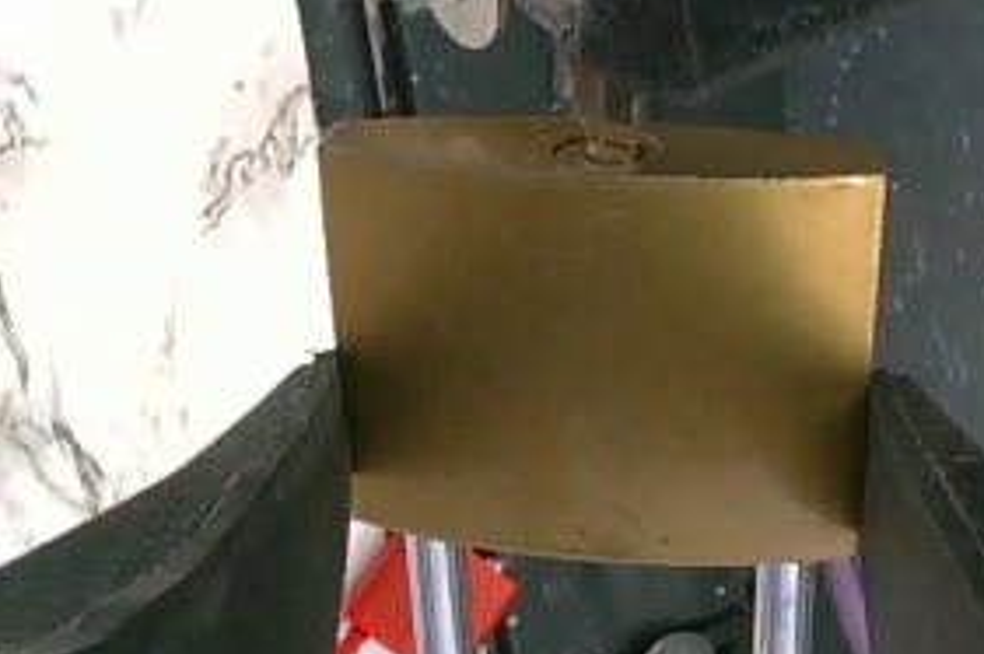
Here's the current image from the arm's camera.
**narrower than 27 mm, the small oblong brass padlock at (604,361)?**
No.

**Looking at this photo, what's the depth of the small oblong brass padlock at (604,361) (mm)?**
Roughly 136 mm.

